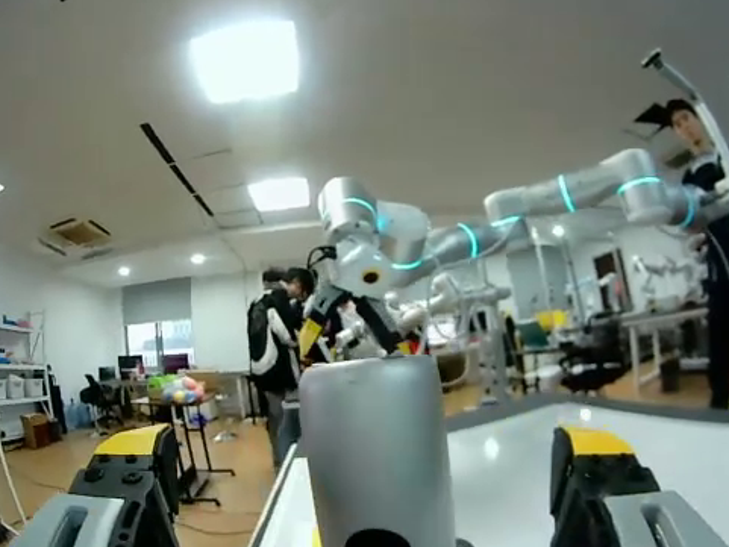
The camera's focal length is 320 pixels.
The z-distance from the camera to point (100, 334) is 3.91m.
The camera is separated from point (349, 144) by 2.69m.
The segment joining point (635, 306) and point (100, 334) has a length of 9.02m.
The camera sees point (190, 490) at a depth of 1.62m.
